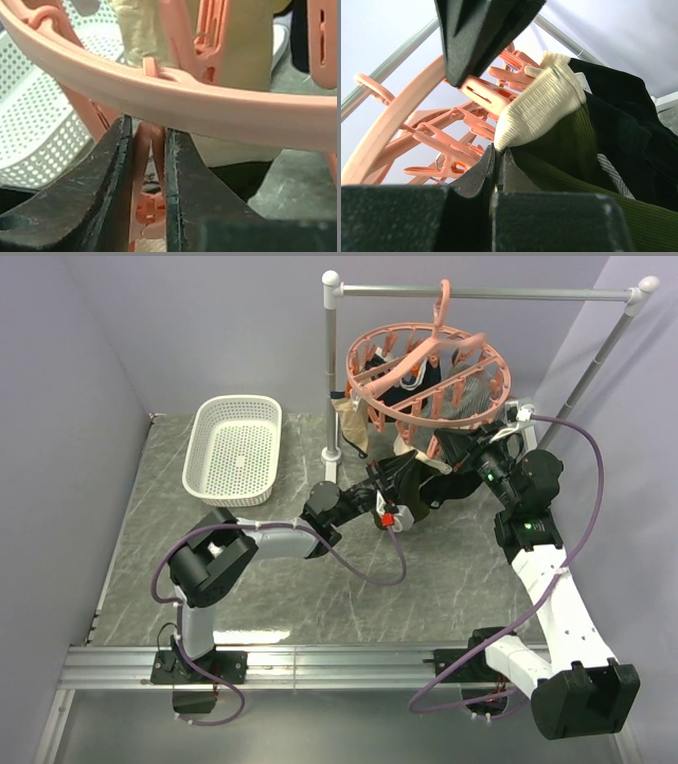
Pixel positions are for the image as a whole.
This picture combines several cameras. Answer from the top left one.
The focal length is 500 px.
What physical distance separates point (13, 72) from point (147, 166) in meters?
0.69

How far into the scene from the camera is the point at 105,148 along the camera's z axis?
11.8 cm

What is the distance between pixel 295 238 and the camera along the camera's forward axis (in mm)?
34

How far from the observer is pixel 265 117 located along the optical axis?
0.376ft

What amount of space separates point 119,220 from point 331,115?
0.170ft

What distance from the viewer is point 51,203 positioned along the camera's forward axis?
0.09 meters

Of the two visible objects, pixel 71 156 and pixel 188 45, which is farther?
pixel 71 156

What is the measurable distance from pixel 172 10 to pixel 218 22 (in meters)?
0.02

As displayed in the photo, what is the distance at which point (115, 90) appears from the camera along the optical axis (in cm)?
13.2

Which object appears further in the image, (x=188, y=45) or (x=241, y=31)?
(x=241, y=31)

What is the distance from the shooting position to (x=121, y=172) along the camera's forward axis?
0.11 metres

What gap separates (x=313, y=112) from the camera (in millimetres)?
111

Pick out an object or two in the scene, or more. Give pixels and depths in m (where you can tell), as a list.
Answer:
- tan garment (247, 10): 0.214 m
- pink peg (148, 201)
- ring (260, 112)

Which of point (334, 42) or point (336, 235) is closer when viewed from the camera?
point (336, 235)

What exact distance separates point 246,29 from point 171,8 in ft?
0.16

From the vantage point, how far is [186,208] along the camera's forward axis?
8.4 centimetres

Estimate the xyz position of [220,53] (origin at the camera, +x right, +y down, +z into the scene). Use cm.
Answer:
(2.1, -3.0, 20.5)

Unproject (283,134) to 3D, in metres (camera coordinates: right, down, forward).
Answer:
(0.027, 0.002, 0.117)
